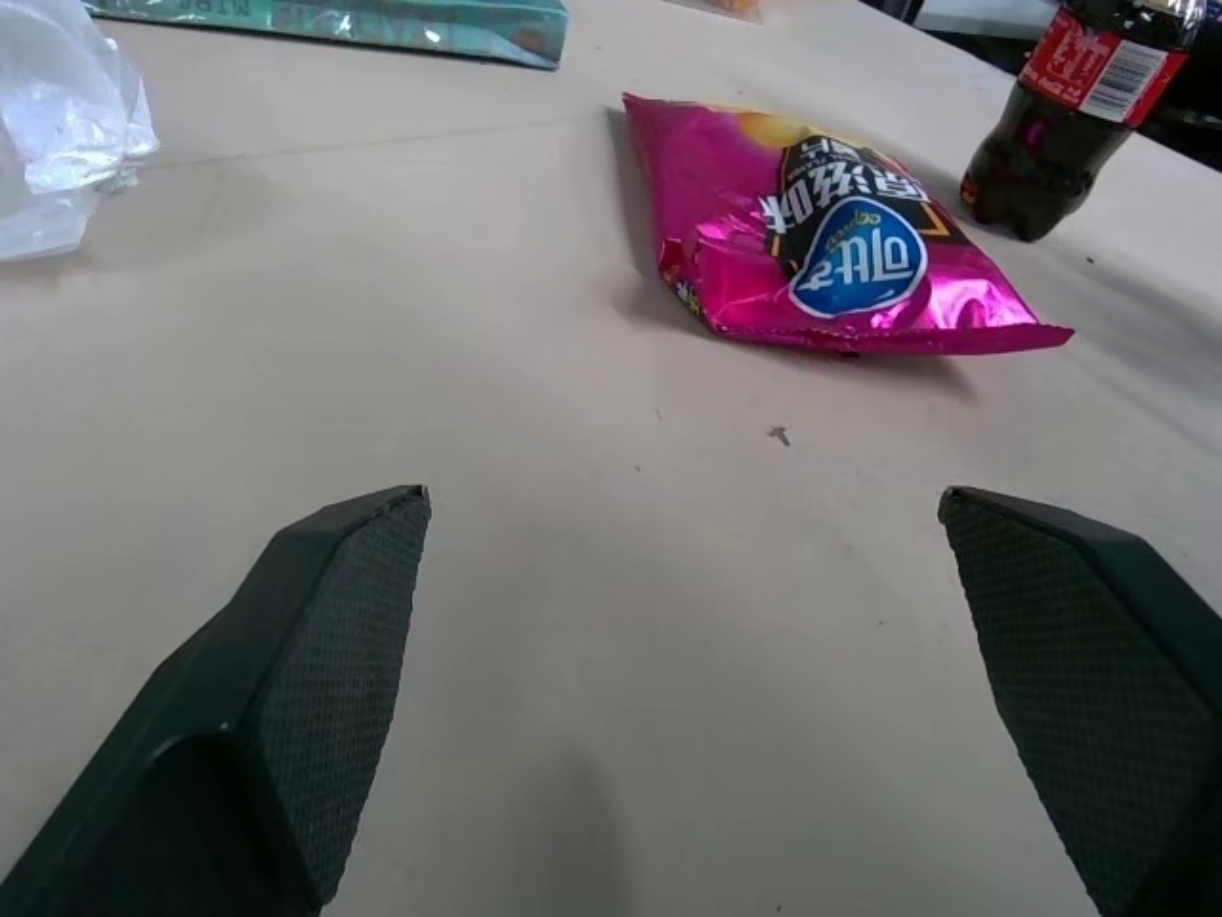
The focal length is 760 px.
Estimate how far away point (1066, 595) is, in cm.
7.6
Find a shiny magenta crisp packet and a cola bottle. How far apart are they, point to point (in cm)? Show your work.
Shiny magenta crisp packet: pixel (799, 237), depth ≈ 25.6 cm
Cola bottle: pixel (1110, 56), depth ≈ 31.6 cm
Gap in the image plane ≈ 17.6 cm
Depth gap = 31.6 − 25.6 = 6.0 cm
Distance = √(gap in the image plane² + depth gap²) = √(17.6² + 6.0²) = 18.6 cm
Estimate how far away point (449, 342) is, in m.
0.209
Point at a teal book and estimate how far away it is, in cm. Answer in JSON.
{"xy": [506, 29], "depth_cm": 38.0}
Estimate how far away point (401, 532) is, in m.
0.093
